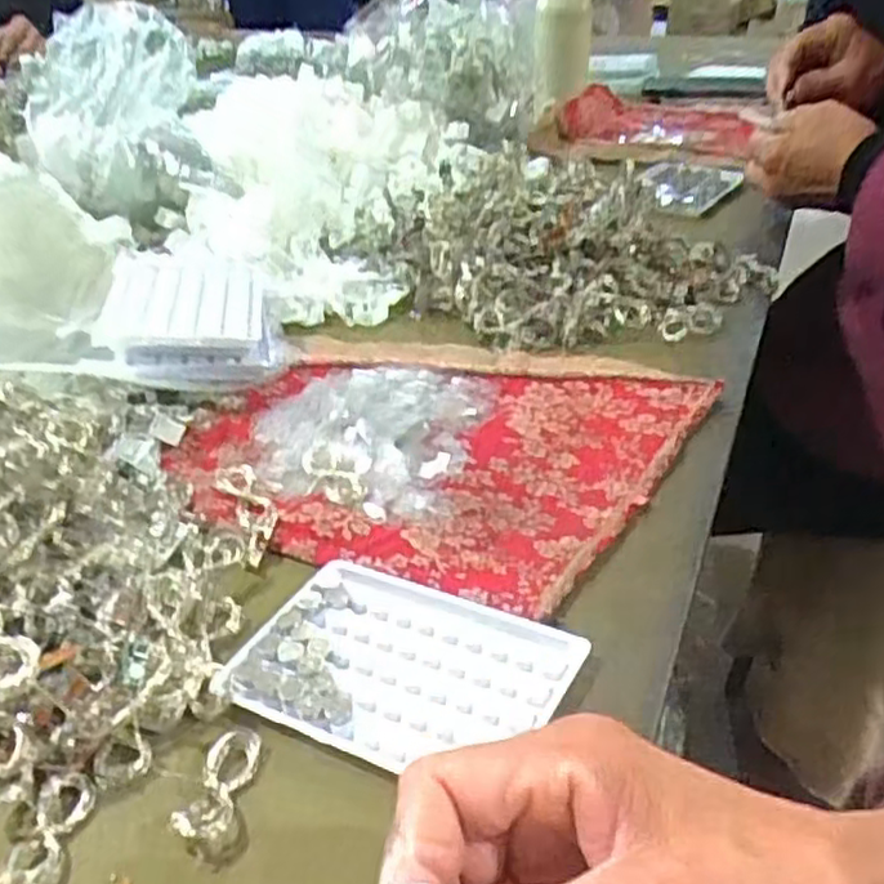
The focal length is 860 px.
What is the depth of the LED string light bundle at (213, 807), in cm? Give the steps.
Endpoints: (259, 734), (192, 854)
True size ~ 4.9 cm
Size in the image = sqrt((259 - 192)**2 + (854 - 734)**2) = 137 px
Distance = focal length * true size / size in the image = 860 * 4.9 / 137 = 30.8 cm
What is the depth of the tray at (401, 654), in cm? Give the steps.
Endpoints: (257, 631), (544, 725)
True size ~ 12.4 cm
Size in the image = sqrt((544 - 257)**2 + (725 - 631)**2) = 302 px
Distance = focal length * true size / size in the image = 860 * 12.4 / 302 = 35.3 cm
